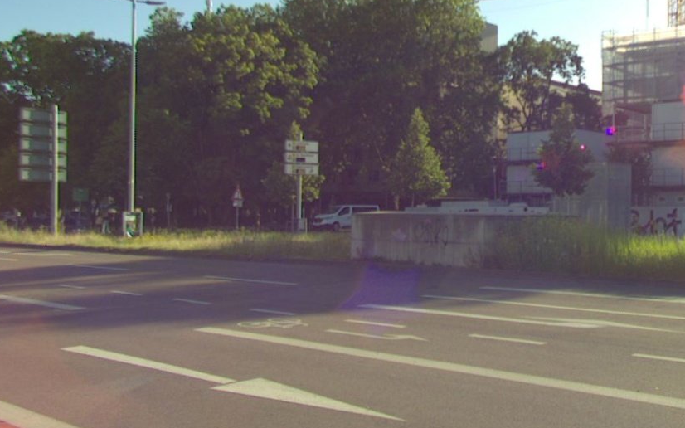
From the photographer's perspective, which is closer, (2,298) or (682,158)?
(2,298)

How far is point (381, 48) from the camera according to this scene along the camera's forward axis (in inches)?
3119

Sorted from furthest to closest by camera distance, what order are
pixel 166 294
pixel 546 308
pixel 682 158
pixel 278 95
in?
pixel 278 95
pixel 682 158
pixel 166 294
pixel 546 308

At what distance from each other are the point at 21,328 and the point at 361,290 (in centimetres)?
535

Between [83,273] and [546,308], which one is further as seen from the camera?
[83,273]

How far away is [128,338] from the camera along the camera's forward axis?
9.95 metres

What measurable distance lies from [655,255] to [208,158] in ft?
197

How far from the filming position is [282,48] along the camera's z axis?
230 feet

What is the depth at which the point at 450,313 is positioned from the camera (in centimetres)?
1104

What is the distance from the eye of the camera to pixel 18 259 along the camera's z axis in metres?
26.1

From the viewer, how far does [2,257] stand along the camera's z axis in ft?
89.2

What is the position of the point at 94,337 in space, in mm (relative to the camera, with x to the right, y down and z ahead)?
(-2781, 1365, 9971)

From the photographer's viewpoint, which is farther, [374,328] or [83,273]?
[83,273]

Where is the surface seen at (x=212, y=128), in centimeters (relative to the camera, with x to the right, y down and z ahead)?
(-973, -635, 6505)

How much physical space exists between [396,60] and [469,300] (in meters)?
68.7

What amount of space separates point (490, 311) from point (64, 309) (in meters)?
6.31

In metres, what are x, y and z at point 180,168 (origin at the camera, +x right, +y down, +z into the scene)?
(-11.71, -3.26, 63.17)

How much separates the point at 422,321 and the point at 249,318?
2347 millimetres

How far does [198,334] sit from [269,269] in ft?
30.5

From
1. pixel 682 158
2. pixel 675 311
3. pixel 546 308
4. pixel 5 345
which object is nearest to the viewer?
pixel 5 345

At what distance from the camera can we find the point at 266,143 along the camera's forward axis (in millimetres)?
65508

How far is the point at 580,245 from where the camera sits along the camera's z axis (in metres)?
15.2

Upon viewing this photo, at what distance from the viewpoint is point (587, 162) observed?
34916mm
